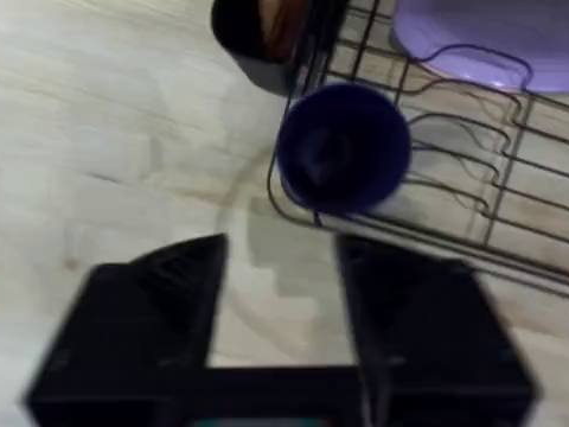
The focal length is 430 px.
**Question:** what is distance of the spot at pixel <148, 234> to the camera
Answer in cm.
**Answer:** approx. 38.7 cm

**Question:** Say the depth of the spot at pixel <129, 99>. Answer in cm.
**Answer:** approx. 37.6 cm

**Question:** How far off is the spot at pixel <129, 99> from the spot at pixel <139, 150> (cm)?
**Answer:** approx. 4.5 cm

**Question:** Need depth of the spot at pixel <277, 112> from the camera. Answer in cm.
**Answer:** approx. 38.0 cm

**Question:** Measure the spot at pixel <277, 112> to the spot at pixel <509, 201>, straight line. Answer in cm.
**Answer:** approx. 22.1 cm

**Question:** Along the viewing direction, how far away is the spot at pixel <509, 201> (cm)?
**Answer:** approx. 39.1 cm

